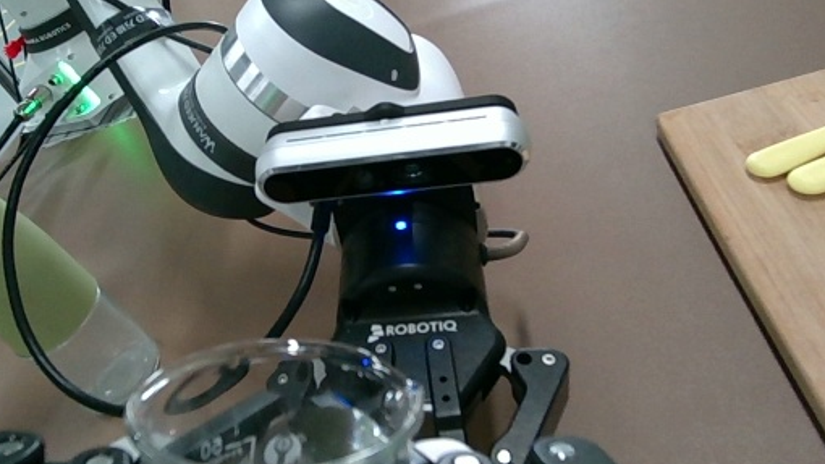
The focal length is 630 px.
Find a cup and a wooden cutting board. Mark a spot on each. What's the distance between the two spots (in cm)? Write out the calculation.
Cup: pixel (272, 443), depth ≈ 13.1 cm
Wooden cutting board: pixel (786, 243), depth ≈ 34.7 cm
Gap across the image ≈ 26.4 cm
Depth gap = 34.7 - 13.1 = 21.6 cm
Total distance = √(gap across the image² + depth gap²) = √(26.4² + 21.6²) = 34.1 cm
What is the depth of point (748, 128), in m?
0.42
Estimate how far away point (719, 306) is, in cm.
35.5
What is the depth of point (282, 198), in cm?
24.4
